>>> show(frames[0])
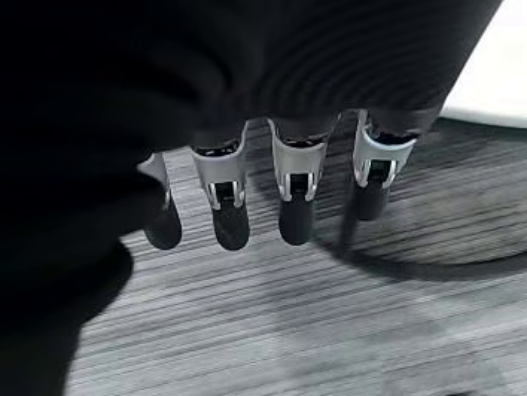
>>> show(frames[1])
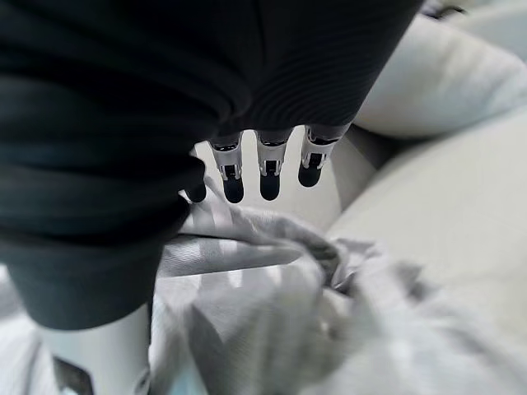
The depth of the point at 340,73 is 0.07 m.
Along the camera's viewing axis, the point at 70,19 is 0.04 m out.
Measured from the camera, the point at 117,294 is 0.07 m away.
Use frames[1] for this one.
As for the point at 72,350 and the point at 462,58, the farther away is the point at 462,58.
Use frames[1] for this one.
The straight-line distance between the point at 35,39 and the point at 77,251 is 0.04 m.
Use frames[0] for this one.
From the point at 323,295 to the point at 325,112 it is 0.50 m.
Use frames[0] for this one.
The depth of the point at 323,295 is 0.57 m.
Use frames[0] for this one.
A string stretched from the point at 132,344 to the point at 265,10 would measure 0.56 m.
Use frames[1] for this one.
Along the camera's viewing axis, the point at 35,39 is 0.04 m out.
